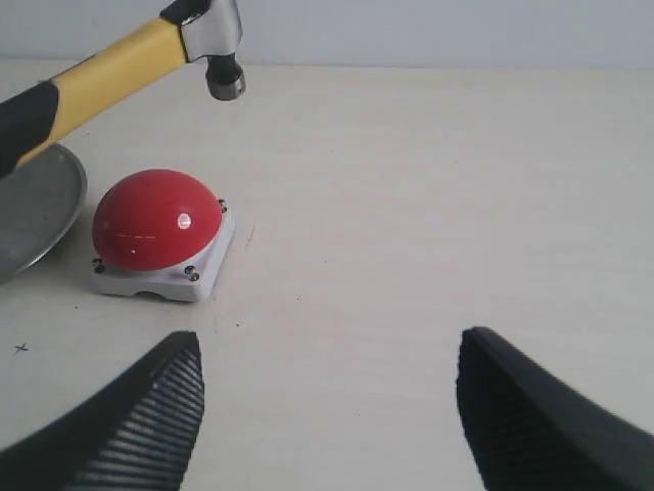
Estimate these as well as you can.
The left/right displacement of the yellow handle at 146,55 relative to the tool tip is 3 inches to the left.
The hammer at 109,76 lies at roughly 9 inches from the camera.
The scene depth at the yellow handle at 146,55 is 9 inches.
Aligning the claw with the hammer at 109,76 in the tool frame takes 4 inches to the left and 2 inches up.
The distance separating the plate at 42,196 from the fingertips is 17 inches.
